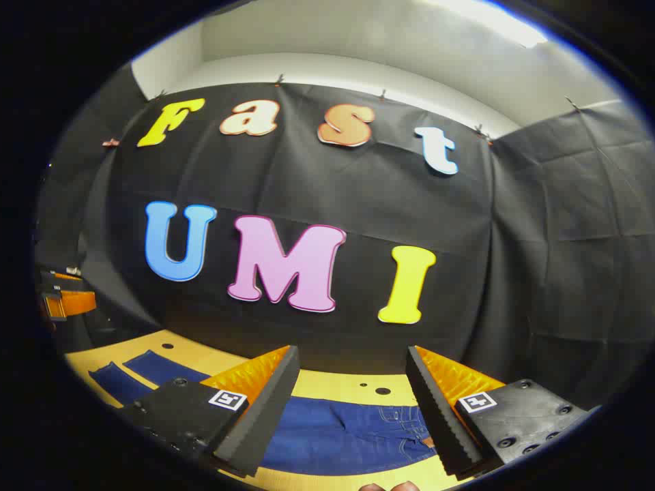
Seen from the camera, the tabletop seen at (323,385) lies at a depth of 23.0in.
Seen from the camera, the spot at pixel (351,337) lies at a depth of 26.1in.
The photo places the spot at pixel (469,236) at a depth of 25.8in.
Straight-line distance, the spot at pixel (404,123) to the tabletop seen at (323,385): 44.2in.
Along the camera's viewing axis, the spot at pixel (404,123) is 27.3in out.
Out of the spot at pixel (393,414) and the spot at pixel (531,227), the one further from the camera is the spot at pixel (531,227).
